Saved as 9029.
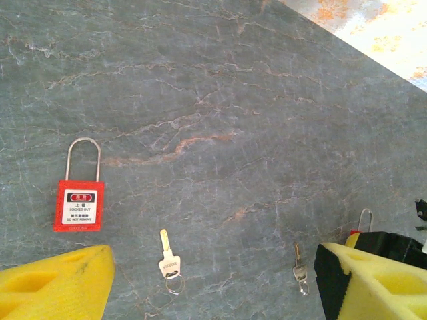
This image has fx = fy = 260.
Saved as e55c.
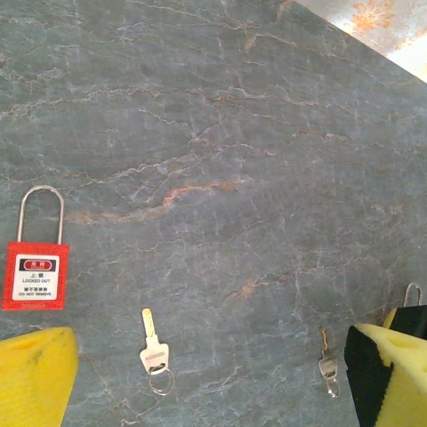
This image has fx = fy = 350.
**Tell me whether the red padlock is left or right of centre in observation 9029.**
left

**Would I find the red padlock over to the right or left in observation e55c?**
left

